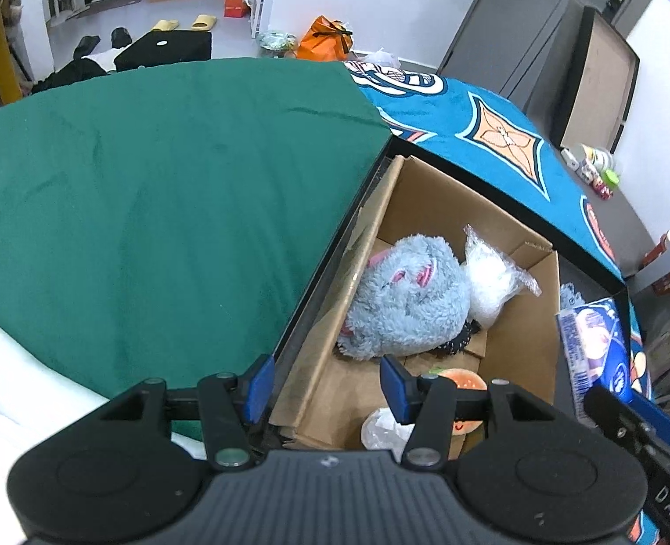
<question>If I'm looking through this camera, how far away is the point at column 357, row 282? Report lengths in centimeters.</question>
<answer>15.8</answer>
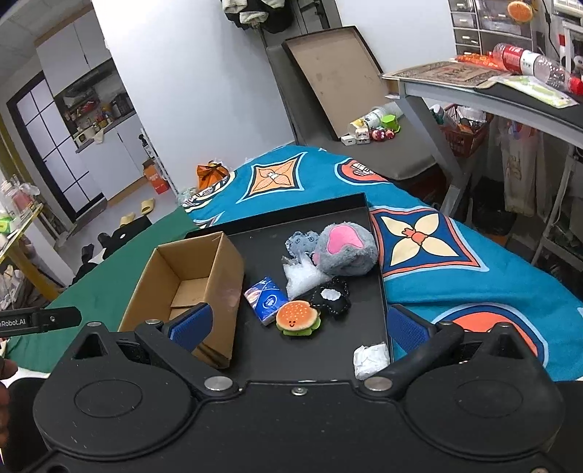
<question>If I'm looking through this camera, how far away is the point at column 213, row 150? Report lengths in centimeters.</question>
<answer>158.9</answer>
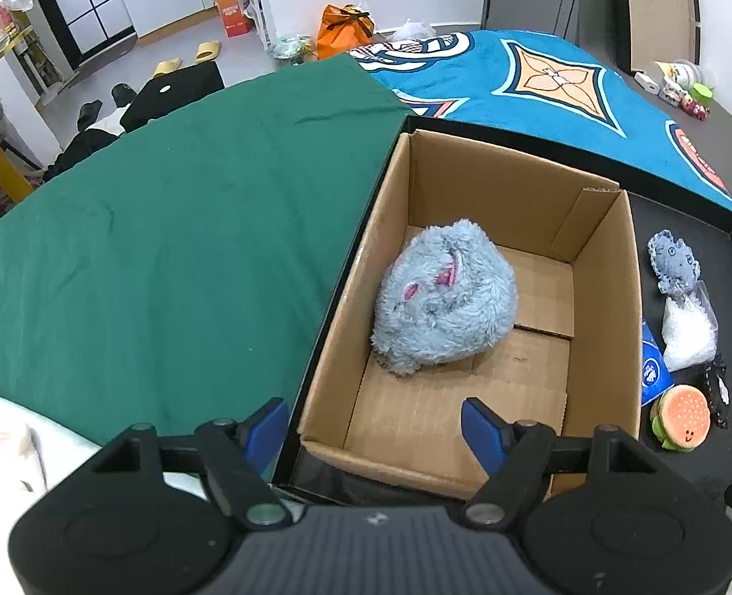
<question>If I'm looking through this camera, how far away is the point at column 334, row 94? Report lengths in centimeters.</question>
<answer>41.7</answer>
